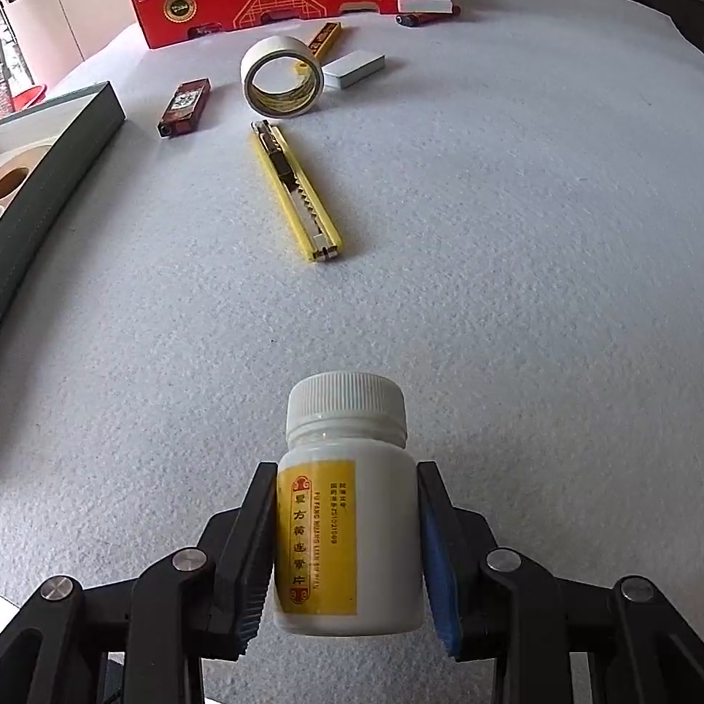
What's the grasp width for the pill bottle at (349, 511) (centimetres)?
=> The pill bottle at (349, 511) has a width of 3.1 cm.
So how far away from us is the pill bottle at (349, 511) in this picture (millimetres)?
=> From where the picture was taken, the pill bottle at (349, 511) is about 89 mm away.
